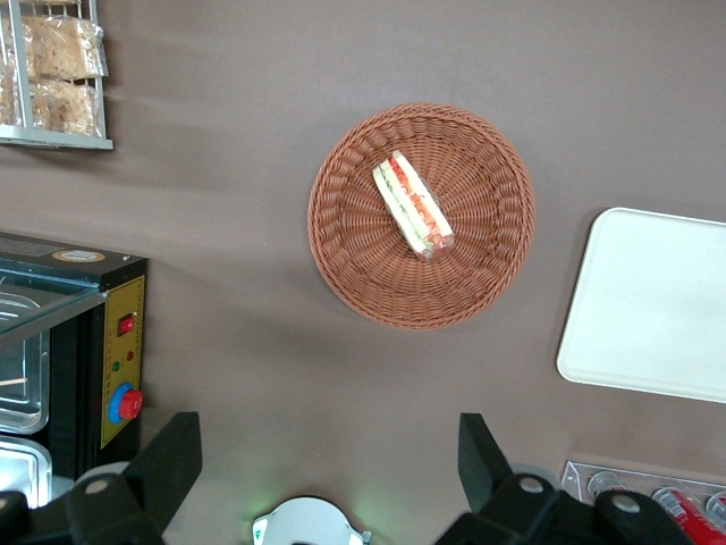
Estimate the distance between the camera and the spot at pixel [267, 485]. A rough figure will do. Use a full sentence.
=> The range from the camera to the spot at pixel [267, 485] is 74 cm.
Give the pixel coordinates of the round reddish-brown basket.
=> [339, 239]
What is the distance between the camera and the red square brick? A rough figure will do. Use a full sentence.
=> I don't see any red square brick in this image.
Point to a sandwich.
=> [415, 207]
